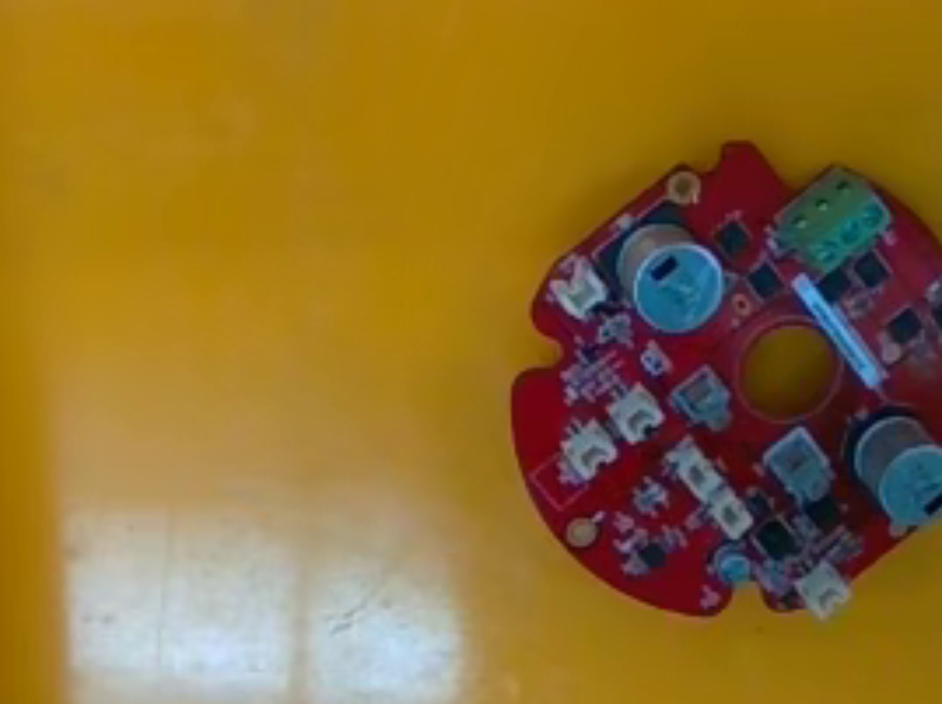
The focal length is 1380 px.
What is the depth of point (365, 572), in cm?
28.2
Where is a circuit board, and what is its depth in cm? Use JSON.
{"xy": [649, 446], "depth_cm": 25.8}
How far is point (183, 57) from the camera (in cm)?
24.7
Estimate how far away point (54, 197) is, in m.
0.256
